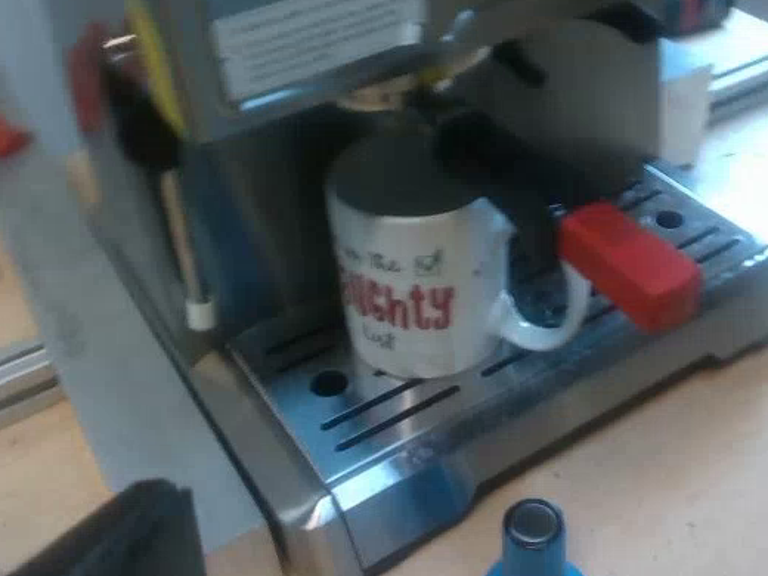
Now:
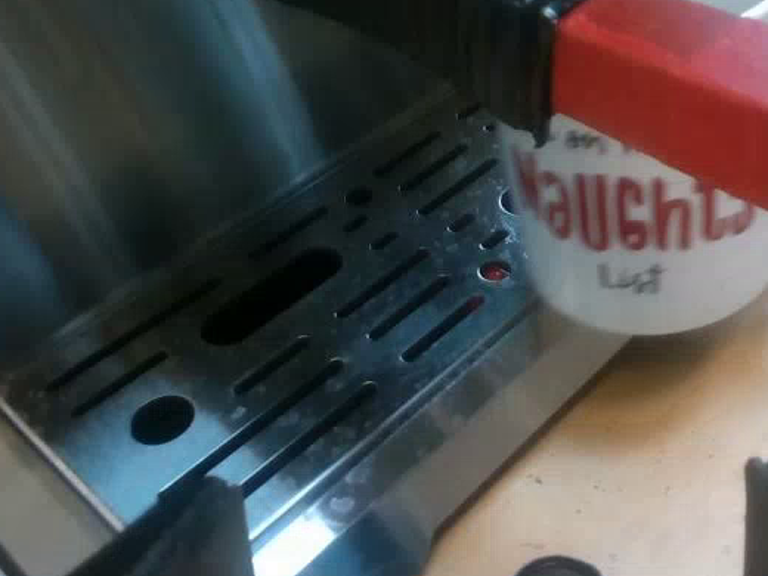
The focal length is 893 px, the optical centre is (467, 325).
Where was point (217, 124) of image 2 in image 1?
hidden
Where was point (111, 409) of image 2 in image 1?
[299, 372]
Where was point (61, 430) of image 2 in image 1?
[269, 378]
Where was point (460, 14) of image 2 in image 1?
[521, 204]
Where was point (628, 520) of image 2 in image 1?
[609, 510]
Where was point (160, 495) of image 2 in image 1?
[321, 426]
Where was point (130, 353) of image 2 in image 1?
[315, 340]
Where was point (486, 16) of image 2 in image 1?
[532, 209]
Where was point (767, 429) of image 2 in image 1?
[721, 472]
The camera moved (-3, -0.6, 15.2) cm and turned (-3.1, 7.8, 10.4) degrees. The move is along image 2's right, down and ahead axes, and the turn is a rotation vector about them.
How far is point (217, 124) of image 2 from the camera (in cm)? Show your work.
In image 1: hidden, so can't triangulate
Depth by eye ~ 30.4 cm
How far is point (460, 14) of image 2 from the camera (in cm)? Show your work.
In image 1: (521, 204)
Lens distortion: small
Without the rotation = (521, 204) rotated by (3.1, -7.8, -10.4) degrees = (372, 157)
Shift in y = 157 - 14 = 143 px
Pixels from centre = 157 - 325 = -168 px
Depth = (focal length * move down - pixels from centre * move ahead) / shift = (893 * (-0.6) - (-168) * 15.2) / 143 = (-535.8 - (-2553.6)) / 143 = 2017.8 / 143 = 14.1 cm
